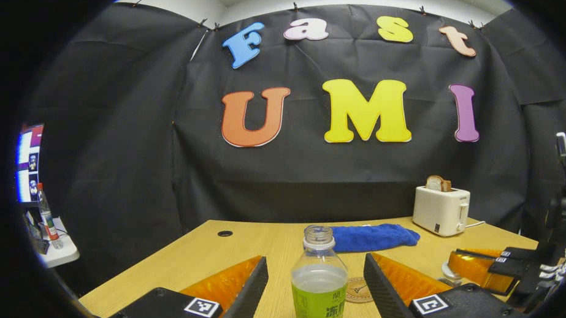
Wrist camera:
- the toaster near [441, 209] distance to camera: 416 mm.
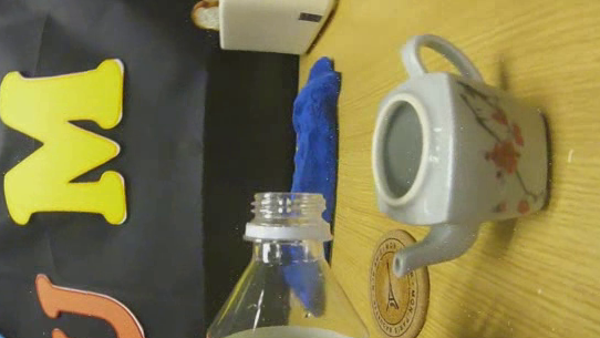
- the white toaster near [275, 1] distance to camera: 401 mm.
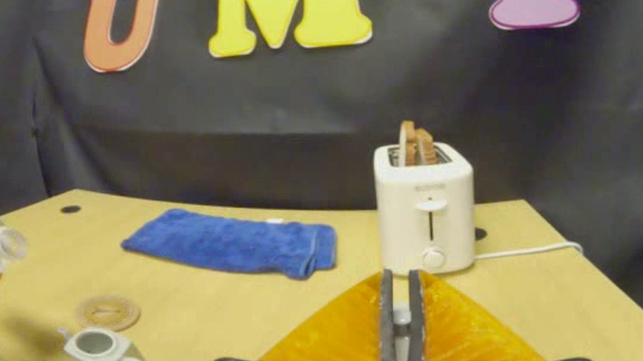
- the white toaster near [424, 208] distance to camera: 431 mm.
